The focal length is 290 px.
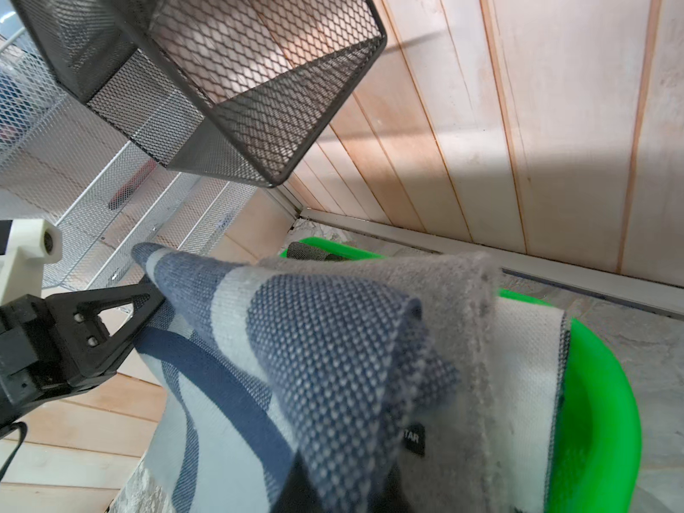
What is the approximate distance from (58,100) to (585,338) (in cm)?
53.9

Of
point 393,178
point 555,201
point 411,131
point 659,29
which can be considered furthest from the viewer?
point 393,178

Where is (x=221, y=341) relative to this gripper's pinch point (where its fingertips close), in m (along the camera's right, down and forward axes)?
(-0.048, -0.019, 0.016)

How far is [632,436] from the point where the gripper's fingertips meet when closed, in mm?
155

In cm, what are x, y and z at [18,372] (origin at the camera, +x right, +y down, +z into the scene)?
(-20.6, 6.9, 18.5)

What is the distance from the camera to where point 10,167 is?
1.253 ft

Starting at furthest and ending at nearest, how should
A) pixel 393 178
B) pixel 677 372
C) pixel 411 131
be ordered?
pixel 393 178 > pixel 411 131 > pixel 677 372

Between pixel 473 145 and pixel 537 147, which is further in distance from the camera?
pixel 473 145

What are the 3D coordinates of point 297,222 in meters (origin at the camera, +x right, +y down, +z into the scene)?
(-0.102, -0.072, 0.659)

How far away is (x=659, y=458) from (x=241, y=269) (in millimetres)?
291

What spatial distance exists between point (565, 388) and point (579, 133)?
171mm

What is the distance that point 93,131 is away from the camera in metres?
0.428

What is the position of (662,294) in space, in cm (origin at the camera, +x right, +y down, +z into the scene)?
(26.1, 2.9, 23.0)

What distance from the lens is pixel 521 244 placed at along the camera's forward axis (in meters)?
0.348

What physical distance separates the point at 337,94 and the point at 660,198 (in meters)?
0.250

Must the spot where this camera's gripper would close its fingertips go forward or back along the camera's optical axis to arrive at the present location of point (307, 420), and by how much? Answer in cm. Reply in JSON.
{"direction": "back", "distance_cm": 2.5}

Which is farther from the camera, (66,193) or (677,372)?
(66,193)

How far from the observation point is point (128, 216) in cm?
46.8

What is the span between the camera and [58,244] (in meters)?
0.245

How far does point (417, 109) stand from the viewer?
0.956 feet

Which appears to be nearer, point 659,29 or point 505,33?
point 659,29

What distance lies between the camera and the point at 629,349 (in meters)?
0.225

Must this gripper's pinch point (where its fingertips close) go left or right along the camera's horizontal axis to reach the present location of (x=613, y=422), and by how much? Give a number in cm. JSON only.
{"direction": "right", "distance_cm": 14.1}

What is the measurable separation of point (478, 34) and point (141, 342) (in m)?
0.346

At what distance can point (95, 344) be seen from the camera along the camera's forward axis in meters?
0.212

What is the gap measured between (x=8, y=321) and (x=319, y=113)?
23.4 cm

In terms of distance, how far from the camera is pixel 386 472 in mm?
64
